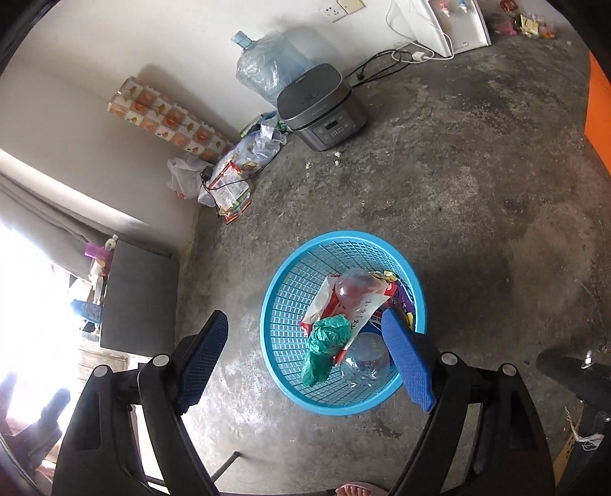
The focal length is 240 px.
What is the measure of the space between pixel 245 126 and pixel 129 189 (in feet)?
2.39

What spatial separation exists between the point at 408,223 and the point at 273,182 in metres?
0.56

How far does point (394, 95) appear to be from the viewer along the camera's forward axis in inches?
24.56

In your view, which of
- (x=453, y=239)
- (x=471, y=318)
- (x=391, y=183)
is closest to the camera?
(x=471, y=318)

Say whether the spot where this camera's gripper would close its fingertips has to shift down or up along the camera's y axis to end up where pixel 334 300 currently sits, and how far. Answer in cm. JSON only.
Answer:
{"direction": "down", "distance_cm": 3.9}

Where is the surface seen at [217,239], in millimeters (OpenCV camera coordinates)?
(-385, -57, 997)

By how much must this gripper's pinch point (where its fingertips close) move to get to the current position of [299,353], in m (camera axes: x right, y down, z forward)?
(-0.008, 0.130, 0.233)

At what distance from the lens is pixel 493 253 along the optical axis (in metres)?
0.34

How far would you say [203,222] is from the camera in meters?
1.17

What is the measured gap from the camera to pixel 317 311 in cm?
35.3

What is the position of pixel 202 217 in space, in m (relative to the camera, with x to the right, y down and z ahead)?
(-0.552, -0.192, 1.198)

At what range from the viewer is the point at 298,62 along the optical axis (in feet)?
2.27

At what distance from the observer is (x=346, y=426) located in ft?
1.32

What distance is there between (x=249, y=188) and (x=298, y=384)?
826 millimetres

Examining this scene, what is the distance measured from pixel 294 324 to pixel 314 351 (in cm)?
7.9

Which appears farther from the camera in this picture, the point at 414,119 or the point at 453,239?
the point at 414,119

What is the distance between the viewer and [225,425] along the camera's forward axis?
24.55 inches

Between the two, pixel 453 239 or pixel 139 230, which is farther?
pixel 139 230

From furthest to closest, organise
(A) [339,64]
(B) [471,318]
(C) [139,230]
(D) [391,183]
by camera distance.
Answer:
(C) [139,230] > (A) [339,64] > (D) [391,183] > (B) [471,318]

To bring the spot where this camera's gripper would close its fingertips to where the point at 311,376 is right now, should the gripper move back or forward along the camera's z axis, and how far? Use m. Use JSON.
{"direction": "forward", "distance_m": 0.173}

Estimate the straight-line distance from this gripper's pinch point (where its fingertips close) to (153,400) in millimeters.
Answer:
92

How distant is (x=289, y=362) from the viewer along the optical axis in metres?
0.34

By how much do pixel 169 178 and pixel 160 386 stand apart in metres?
1.36

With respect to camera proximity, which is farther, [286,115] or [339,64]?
[339,64]

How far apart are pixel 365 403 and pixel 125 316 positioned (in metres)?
1.11

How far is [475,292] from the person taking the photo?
1.126 feet

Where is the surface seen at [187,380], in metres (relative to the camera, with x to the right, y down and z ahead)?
(-0.043, 0.047, 0.070)
